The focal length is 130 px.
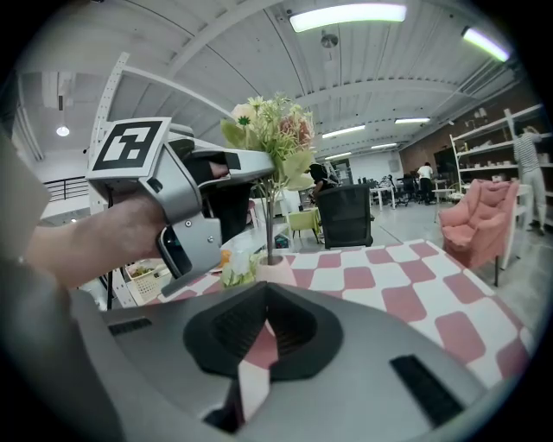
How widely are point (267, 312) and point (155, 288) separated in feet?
1.876

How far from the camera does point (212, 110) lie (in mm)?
862

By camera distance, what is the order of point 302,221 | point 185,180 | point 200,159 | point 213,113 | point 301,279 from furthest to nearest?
point 302,221 > point 213,113 > point 301,279 > point 200,159 > point 185,180

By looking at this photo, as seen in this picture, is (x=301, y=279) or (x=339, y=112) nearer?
(x=301, y=279)

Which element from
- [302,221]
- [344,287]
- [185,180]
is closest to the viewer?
[185,180]

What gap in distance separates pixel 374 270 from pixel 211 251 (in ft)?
1.093

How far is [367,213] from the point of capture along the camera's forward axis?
1028 millimetres

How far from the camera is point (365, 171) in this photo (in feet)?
14.521

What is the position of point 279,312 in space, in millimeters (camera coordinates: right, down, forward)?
(8, 71, 87)

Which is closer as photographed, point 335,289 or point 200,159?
point 200,159

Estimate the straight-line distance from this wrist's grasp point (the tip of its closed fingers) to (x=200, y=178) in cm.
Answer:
10.6

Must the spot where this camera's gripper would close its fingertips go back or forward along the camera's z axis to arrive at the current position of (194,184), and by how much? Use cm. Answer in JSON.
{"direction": "back", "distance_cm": 2.2}

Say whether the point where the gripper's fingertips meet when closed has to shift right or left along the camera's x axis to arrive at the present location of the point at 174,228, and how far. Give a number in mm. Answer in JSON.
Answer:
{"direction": "left", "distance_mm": 66}

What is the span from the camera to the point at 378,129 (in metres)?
3.201

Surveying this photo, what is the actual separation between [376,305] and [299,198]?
5246mm

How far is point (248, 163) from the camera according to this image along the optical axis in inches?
5.10

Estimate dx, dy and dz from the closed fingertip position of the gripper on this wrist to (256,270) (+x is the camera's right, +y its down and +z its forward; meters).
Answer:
(-0.009, 0.011, 0.051)

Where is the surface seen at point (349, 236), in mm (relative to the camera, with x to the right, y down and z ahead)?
(786, 156, 1155)

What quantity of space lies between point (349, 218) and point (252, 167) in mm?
1271

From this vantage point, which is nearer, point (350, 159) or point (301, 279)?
point (301, 279)

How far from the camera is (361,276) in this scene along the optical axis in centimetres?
24.0

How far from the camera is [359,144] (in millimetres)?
4238

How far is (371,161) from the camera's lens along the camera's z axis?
4248 millimetres

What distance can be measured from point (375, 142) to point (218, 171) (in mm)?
6533

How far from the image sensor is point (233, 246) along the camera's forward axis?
1261 millimetres

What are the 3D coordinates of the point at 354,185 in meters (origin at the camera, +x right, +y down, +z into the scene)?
(0.716, -0.294, 0.961)

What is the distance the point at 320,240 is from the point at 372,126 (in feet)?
14.113
